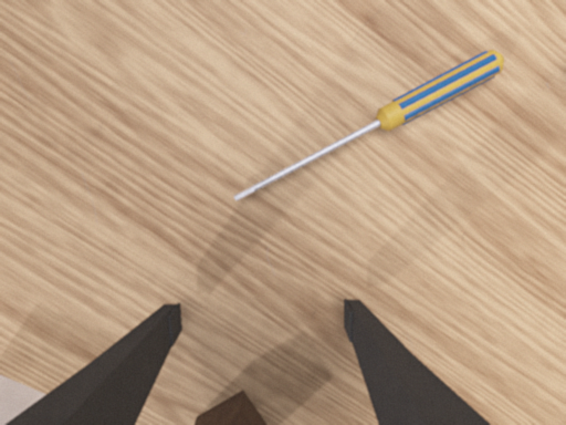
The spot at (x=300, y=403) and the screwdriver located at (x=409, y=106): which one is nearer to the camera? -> screwdriver located at (x=409, y=106)
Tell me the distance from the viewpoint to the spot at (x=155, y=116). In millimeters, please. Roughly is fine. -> 166
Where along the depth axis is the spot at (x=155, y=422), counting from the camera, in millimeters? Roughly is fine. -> 190
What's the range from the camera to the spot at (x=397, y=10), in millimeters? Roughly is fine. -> 161
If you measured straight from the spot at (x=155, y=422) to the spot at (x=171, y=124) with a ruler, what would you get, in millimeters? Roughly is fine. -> 159
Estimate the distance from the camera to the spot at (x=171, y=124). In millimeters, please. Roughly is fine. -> 166
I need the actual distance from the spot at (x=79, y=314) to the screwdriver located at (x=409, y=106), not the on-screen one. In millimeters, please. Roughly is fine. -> 192
